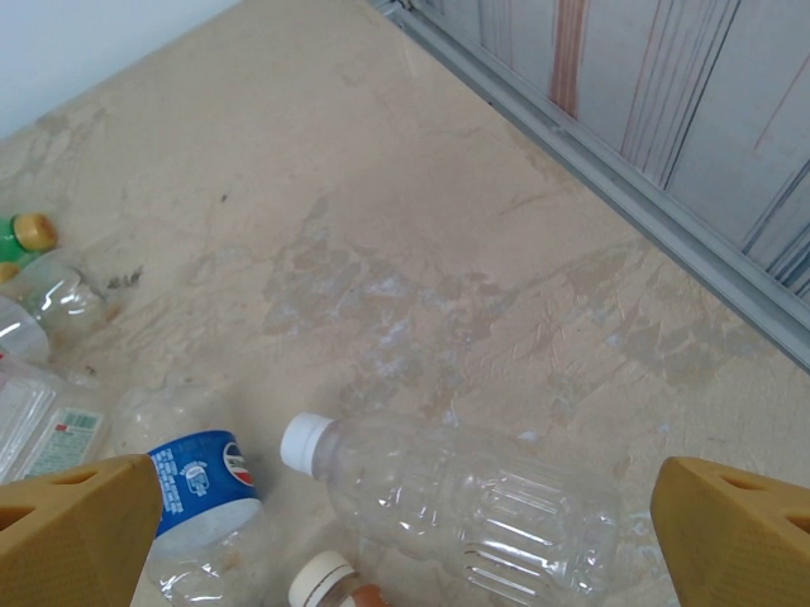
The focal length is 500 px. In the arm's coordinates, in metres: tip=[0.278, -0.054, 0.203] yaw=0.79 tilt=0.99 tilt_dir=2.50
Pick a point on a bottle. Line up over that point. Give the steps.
Bottle: pixel (519, 525)
Spot straight below the gripper: (471, 532)
Error right in the picture: about 0.020 m
Error up in the picture: about 0.003 m
Picture right, in the arm's axes = (cos(yaw), sin(yaw)) = (cos(0.79), sin(0.79)) = (0.704, 0.710)
Picture up, in the arm's axes = (-sin(yaw), cos(yaw)) = (-0.710, 0.704)
Move = error right * picture right + error up * picture up = 0.020 * (0.704, 0.710) + 0.003 * (-0.710, 0.704) = (0.012, 0.016) m
Target = tip + move = (0.278, -0.054) + (0.012, 0.016) = (0.290, -0.038) m
Distance to move = sqrt(0.012^2 + 0.016^2) = 0.02000 m
Lined up before the move (within 0.02 m)? 0.02000 >= 0.02, so no
